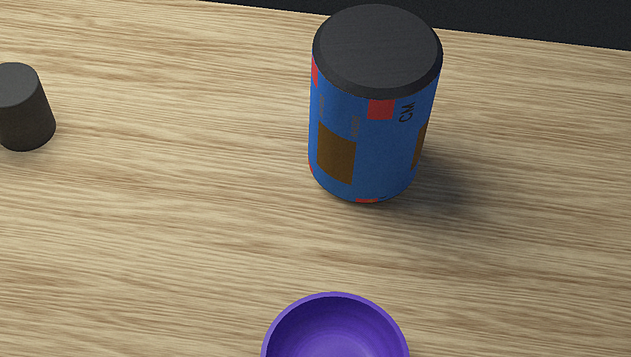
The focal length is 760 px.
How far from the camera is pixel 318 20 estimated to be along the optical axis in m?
0.59

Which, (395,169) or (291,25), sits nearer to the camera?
(395,169)

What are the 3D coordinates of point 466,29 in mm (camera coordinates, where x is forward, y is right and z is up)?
(1867, 370, 365)

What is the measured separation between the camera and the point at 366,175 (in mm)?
466

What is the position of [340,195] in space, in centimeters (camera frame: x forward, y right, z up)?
(49.1, 1.6, -1.1)

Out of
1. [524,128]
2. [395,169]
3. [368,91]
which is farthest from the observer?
[524,128]

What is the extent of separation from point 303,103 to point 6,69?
198 millimetres

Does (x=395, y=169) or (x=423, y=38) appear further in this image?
(x=395, y=169)

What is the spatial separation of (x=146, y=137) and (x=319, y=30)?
15.7cm

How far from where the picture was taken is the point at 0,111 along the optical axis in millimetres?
477

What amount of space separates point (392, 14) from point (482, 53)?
0.16m

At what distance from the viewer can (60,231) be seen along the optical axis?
0.48m

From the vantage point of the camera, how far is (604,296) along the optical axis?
46.4cm

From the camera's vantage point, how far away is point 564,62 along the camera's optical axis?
57.6 cm

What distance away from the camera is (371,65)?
0.42 m

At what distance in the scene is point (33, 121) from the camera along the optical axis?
0.49 metres

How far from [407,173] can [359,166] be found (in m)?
0.04

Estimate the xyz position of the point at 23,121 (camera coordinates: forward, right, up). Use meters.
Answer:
(0.489, -0.187, 0.036)

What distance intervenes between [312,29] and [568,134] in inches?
8.07

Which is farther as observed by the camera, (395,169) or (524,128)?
(524,128)

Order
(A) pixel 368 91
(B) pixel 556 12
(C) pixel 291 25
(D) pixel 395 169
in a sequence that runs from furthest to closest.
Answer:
(B) pixel 556 12
(C) pixel 291 25
(D) pixel 395 169
(A) pixel 368 91

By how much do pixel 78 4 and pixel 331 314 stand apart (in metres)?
0.33

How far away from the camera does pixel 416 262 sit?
0.47m
